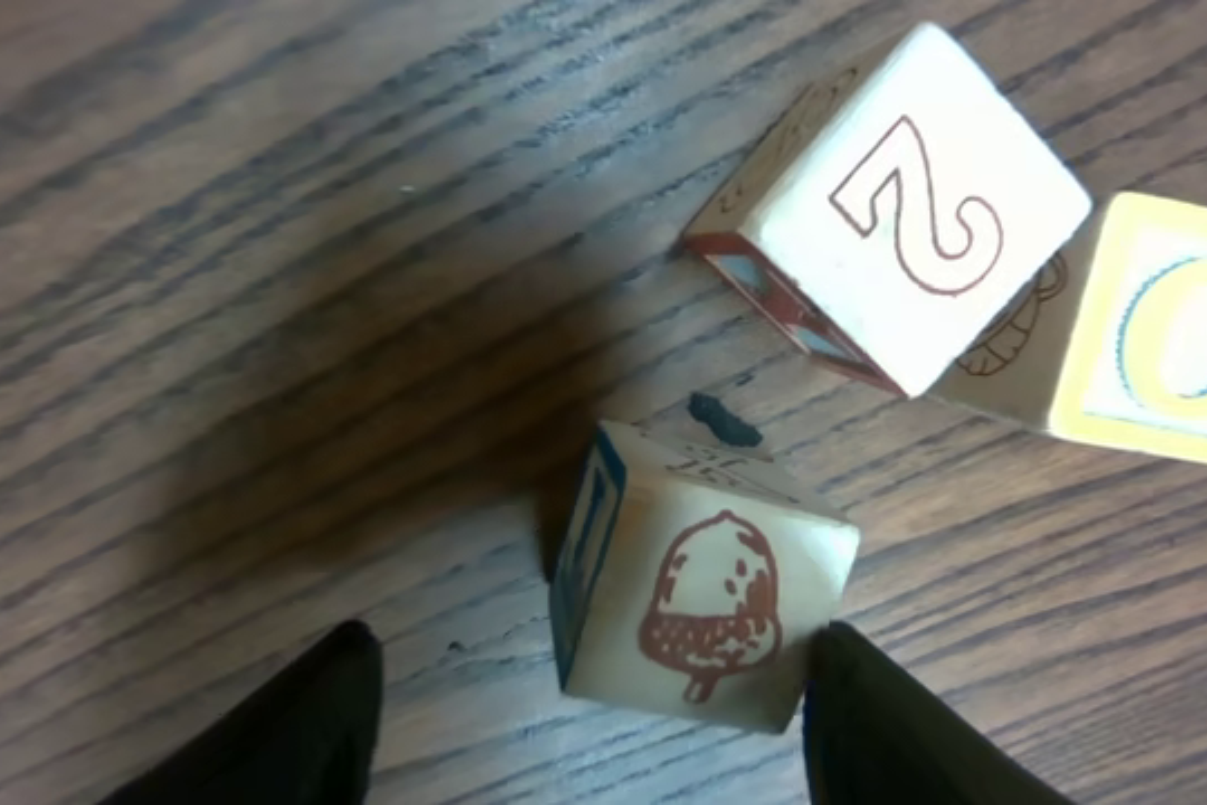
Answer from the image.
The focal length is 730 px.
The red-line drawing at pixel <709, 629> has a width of 1.9 cm.
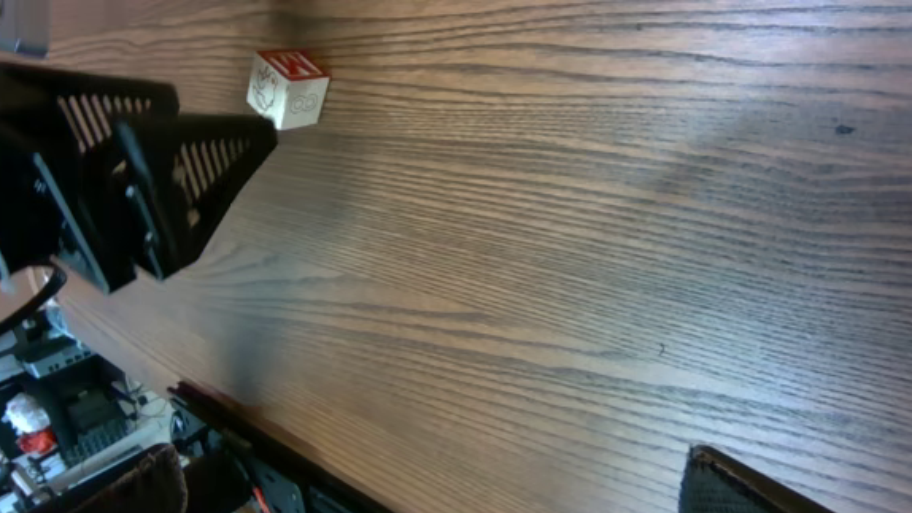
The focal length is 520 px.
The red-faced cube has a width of 4.0 cm.
